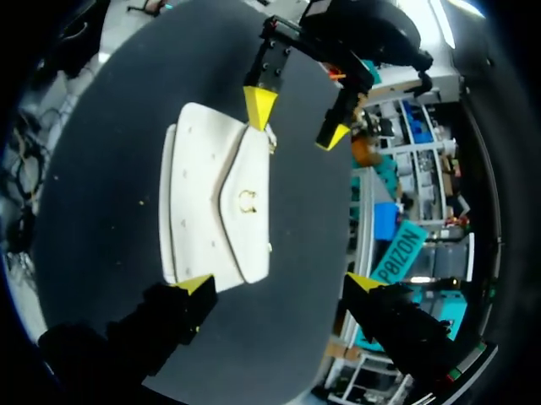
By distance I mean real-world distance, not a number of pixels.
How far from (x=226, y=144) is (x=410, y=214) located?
272.1cm

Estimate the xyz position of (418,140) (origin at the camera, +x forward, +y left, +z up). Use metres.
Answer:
(2.063, -2.190, 1.103)

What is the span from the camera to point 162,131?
17.1cm

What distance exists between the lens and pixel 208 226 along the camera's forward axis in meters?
0.164

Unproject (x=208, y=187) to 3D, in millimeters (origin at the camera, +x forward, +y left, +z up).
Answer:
(164, 69, 22)

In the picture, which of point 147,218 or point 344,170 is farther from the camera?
point 344,170

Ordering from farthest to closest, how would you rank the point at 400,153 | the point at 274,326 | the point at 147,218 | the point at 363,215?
the point at 400,153, the point at 363,215, the point at 274,326, the point at 147,218

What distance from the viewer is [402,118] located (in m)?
2.315

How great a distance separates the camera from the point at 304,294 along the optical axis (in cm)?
36.8

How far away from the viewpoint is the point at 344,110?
175 mm

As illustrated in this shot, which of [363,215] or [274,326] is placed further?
[363,215]

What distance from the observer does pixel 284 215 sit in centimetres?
32.7

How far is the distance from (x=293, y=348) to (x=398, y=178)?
2.709 metres

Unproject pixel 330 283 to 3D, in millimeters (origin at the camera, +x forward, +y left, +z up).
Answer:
(458, -141, -207)

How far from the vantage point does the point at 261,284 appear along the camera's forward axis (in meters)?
0.280

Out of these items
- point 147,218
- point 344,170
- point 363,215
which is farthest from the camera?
point 363,215

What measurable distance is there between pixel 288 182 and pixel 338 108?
0.180m

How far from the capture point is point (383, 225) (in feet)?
2.609

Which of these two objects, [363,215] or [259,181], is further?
[363,215]

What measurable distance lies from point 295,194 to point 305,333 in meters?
0.347

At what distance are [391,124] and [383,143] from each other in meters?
1.003

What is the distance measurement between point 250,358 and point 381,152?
121.82 inches

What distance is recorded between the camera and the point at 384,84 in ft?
7.313
